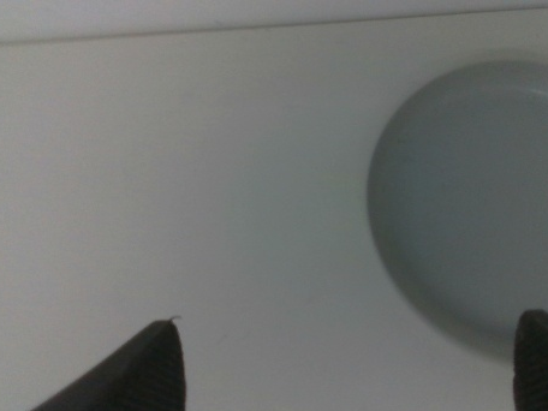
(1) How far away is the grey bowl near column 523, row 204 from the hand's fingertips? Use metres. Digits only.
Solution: 0.252
